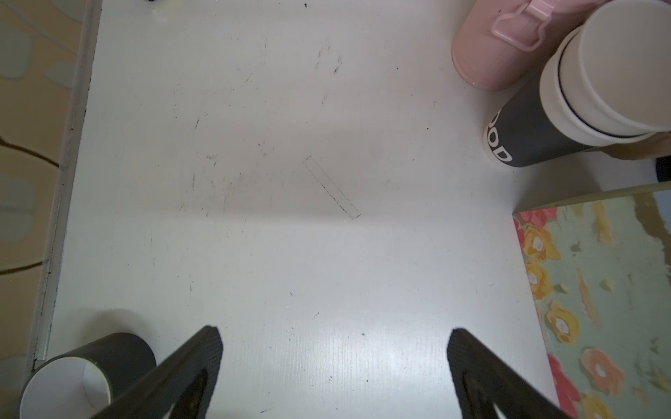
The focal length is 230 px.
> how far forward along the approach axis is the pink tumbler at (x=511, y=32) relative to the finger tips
19.8 centimeters
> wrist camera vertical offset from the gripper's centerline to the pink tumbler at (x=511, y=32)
up: 12.7 centimeters
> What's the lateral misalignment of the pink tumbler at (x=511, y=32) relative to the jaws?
right: 16.3 centimeters
